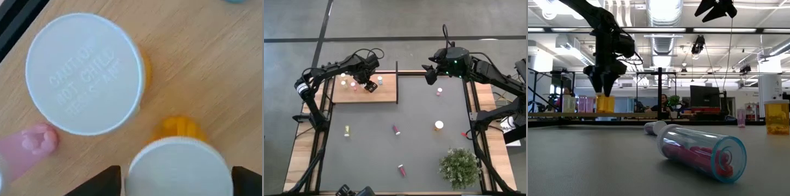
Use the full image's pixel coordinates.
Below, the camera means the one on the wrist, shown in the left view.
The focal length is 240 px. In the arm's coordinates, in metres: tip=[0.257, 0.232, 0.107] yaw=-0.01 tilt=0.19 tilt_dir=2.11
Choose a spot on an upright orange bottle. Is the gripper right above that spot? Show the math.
Upright orange bottle: at (177, 185)
Going straight down, the gripper lands at: (177, 176)
Gap right in the picture: about 0.000 m
Gap up in the picture: about 0.001 m
Picture right, in the arm's axes = (cos(yaw), sin(yaw)) = (cos(-0.01), sin(-0.01)) = (1.000, -0.010)
Picture up, in the arm's axes = (-sin(yaw), cos(yaw)) = (0.010, 1.000)
Move = gap right * picture right + gap up * picture up = 0.000 * (1.000, -0.010) + 0.001 * (0.010, 1.000) = (0.000, 0.001) m
Target = tip + move = (0.257, 0.232) + (0.000, 0.001) = (0.257, 0.233) m
Length of the move = sqrt(0.000^2 + 0.001^2) = 0.001 m
Lined up (within 0.02 m)? 0.001 < 0.02, so yes
